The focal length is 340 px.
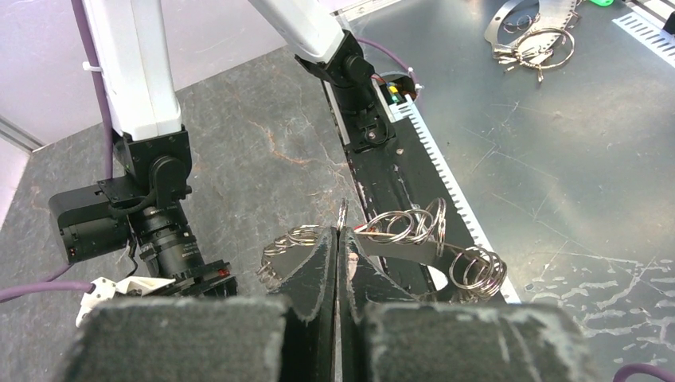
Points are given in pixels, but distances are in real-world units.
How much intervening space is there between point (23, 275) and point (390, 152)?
669 millimetres

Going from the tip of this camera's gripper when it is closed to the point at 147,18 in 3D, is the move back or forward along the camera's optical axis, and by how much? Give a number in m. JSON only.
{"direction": "forward", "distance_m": 0.137}

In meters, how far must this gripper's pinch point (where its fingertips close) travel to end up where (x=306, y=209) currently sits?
0.365

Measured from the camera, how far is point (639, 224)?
380 millimetres

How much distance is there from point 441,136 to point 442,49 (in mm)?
200

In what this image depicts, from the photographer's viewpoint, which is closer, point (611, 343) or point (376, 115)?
point (611, 343)

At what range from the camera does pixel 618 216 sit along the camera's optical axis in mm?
390

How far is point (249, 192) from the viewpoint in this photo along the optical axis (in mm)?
559

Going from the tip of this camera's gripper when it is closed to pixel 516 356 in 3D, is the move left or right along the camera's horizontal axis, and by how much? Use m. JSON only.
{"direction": "right", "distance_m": 0.017}

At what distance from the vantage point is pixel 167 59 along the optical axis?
31.3 cm

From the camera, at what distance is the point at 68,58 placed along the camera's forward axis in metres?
0.708

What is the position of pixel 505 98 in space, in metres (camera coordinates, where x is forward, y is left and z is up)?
(0.518, -0.247, 0.142)

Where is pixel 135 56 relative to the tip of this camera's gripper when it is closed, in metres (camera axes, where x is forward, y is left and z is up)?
(0.143, 0.176, 0.136)

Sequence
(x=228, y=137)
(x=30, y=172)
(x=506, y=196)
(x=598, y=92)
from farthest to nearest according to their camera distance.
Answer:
(x=30, y=172) → (x=228, y=137) → (x=598, y=92) → (x=506, y=196)

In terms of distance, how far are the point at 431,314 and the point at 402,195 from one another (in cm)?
45.2

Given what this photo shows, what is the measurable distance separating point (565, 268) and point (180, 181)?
1.398 ft

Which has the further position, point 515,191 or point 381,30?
point 381,30

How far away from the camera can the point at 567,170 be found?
0.434 meters

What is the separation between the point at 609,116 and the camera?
0.457 metres

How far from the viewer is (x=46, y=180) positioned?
0.729 m

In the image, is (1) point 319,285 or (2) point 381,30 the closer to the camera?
(1) point 319,285

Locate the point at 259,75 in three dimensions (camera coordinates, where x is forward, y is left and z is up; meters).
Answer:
(0.721, 0.175, 0.246)

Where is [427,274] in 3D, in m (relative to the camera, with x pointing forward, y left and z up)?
(0.416, -0.102, -0.099)

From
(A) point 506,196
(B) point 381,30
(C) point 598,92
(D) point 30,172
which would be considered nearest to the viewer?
(A) point 506,196

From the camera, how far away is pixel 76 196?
33.3cm

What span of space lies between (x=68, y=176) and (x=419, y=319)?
2.966 ft

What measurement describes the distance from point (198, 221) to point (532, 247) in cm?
48.1
